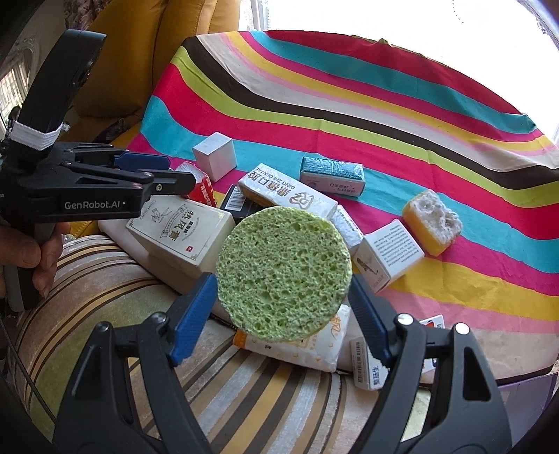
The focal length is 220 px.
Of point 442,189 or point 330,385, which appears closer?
point 330,385

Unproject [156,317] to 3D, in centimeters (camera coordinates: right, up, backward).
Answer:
(-5.1, -4.1, -6.9)

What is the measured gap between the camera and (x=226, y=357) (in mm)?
125

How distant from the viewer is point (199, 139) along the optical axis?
32.2cm

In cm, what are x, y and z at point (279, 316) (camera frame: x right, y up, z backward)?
(-0.2, -5.1, -10.2)

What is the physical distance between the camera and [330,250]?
0.111 meters

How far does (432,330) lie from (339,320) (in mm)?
78

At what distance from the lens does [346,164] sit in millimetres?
225

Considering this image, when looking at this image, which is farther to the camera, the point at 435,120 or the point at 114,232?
the point at 435,120

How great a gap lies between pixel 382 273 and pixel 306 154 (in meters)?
0.190

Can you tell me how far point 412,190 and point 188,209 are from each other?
0.840 feet

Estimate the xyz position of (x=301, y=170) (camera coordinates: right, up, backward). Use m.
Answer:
(0.019, 0.048, -0.220)

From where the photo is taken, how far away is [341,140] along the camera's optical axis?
0.992 feet

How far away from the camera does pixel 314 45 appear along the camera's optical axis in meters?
0.418

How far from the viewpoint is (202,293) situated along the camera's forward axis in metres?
0.092

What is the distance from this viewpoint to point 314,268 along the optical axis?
109mm

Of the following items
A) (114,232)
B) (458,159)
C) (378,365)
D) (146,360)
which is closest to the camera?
(146,360)

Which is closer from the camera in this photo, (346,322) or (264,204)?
(346,322)

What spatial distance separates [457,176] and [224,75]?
0.463 m

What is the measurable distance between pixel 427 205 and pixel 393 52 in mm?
440

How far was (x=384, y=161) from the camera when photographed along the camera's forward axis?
273 mm

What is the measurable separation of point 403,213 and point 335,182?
3.28 inches

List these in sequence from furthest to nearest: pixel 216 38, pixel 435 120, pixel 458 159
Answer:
pixel 435 120 > pixel 216 38 > pixel 458 159
